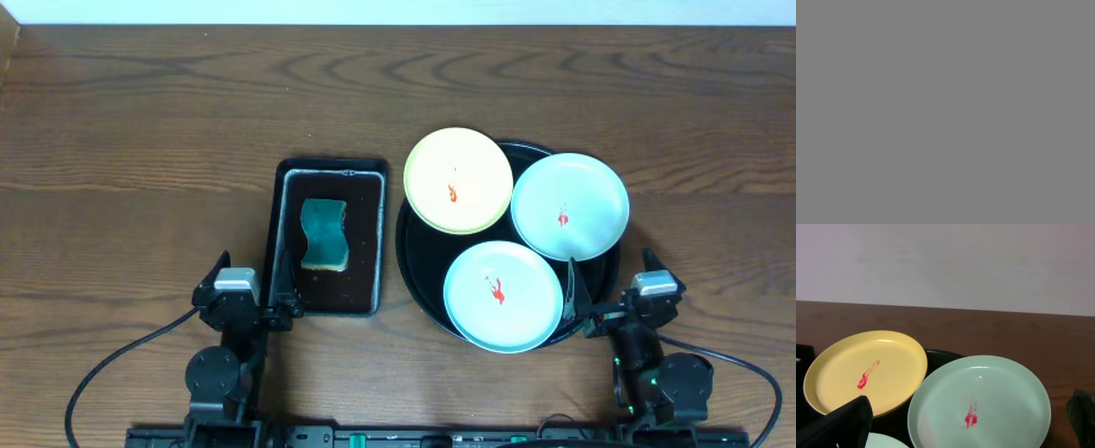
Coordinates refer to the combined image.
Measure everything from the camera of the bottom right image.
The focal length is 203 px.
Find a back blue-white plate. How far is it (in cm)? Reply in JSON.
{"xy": [979, 401], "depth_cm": 28.8}
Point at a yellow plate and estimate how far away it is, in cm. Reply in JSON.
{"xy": [867, 370], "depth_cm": 34.4}
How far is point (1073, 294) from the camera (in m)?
0.57
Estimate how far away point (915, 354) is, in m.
0.37
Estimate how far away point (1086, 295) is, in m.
0.57
